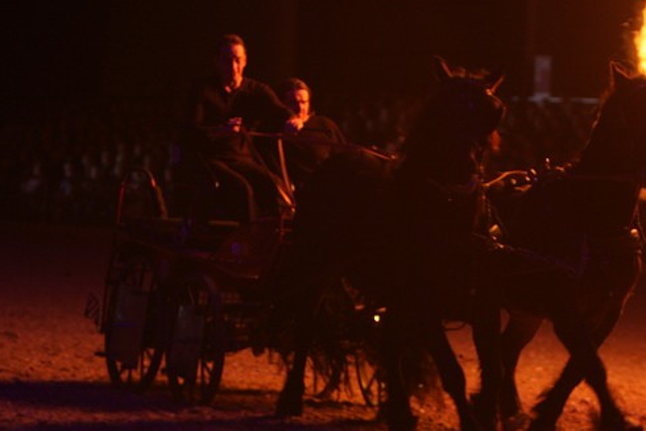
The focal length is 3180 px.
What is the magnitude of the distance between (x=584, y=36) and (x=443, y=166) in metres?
42.9

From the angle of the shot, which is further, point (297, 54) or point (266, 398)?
point (297, 54)

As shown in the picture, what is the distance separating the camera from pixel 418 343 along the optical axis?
57.4 feet

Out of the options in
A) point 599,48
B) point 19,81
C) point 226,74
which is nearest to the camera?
point 226,74

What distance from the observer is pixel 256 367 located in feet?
78.7

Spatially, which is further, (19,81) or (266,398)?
(19,81)

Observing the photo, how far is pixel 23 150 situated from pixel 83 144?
146cm

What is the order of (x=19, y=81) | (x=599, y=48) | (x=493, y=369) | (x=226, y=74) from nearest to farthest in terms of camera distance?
1. (x=493, y=369)
2. (x=226, y=74)
3. (x=599, y=48)
4. (x=19, y=81)

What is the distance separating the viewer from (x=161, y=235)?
68.5ft

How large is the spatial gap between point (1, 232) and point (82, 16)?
20.9m

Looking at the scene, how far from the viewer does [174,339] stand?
19893 millimetres

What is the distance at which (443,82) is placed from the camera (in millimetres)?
16765

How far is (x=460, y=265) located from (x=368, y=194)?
146cm

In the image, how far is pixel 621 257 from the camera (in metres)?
17.0

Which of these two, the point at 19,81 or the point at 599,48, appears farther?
the point at 19,81

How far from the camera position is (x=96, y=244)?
1945 inches

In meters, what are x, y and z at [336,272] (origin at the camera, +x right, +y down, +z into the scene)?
(0.08, 0.33, 18.69)

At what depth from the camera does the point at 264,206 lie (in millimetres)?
20480

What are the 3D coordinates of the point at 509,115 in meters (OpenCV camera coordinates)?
(2.86, -1.54, 48.74)

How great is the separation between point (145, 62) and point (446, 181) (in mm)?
56096

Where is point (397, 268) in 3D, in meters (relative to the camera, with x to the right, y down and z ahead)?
(0.41, 0.29, 17.35)

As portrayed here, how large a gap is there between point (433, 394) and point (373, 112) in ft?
117

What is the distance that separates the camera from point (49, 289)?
3461 cm
